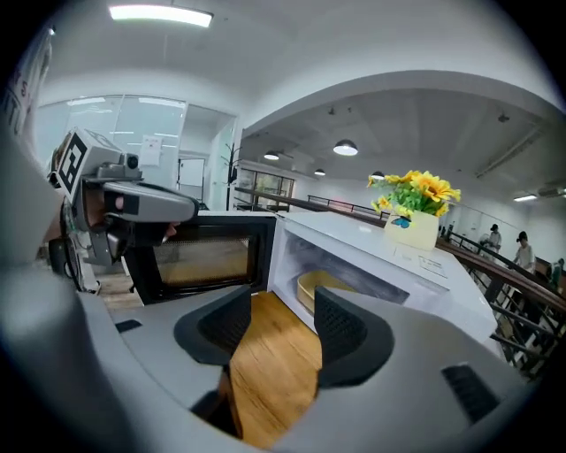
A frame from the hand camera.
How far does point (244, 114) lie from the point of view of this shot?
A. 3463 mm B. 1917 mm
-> B
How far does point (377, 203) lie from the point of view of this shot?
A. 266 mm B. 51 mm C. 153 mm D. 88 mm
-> A
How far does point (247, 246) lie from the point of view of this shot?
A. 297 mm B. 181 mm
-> A
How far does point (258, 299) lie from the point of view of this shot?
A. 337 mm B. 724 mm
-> A
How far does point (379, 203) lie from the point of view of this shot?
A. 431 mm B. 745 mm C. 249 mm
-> C
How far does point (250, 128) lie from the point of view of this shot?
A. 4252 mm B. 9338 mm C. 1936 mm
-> C
